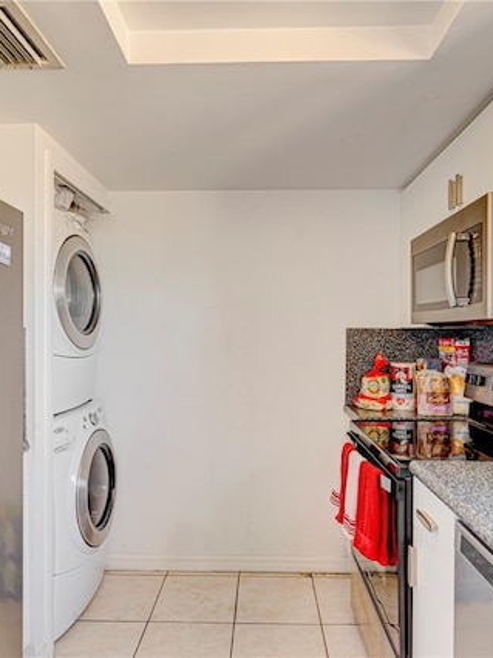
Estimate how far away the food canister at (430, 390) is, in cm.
219.9
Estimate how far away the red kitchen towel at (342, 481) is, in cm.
195.1
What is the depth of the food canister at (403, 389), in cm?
232.8
